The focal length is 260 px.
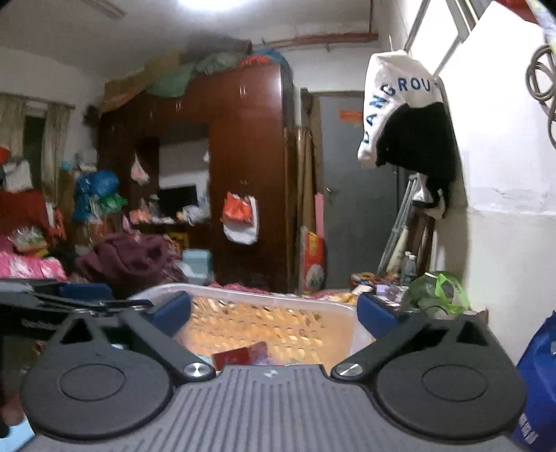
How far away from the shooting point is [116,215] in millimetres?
2700

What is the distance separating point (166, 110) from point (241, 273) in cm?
202.8

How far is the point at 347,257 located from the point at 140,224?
94.07 inches

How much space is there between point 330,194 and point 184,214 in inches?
62.63

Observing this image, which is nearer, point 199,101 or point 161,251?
point 161,251

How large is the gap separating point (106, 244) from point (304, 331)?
41.11 inches

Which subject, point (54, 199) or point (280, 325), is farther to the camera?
point (54, 199)

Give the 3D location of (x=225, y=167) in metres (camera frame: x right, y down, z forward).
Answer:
(-0.485, -0.641, 2.469)

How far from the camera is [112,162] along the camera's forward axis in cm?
289.5

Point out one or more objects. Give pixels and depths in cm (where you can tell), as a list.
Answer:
- ceiling lamp (205, 3)
- grey door (358, 194): 249.2 cm
- tall dark-red wardrobe (243, 146): 239.5 cm

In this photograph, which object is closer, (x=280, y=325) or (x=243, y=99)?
(x=280, y=325)

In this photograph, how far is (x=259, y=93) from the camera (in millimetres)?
2275

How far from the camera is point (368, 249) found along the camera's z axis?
2.510 meters

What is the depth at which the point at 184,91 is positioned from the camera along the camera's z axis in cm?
245.8

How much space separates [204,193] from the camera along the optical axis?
3022 mm

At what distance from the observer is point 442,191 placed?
1.046 metres

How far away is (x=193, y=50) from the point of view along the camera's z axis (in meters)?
2.431

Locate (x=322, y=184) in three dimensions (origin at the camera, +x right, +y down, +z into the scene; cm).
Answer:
(48.6, -48.6, 259.7)
